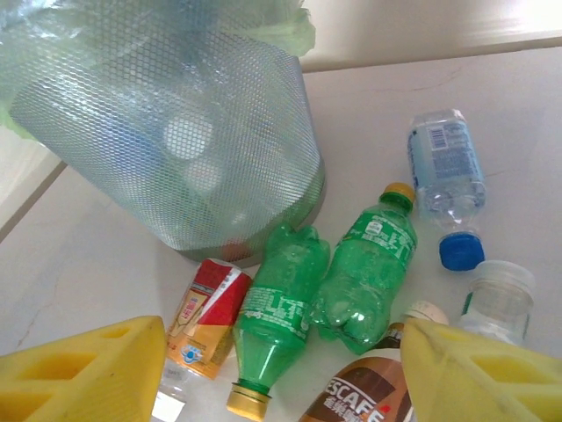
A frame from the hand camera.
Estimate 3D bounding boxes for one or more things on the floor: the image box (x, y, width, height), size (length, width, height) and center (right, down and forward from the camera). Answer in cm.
green plastic bottle: [311, 183, 106, 171], [15.6, 5.3, 6.3], [8.3, 4.2, 29.4] cm
clear water bottle: [408, 110, 78, 161], [15.3, 5.4, 5.7], [15.2, -1.9, 31.9] cm

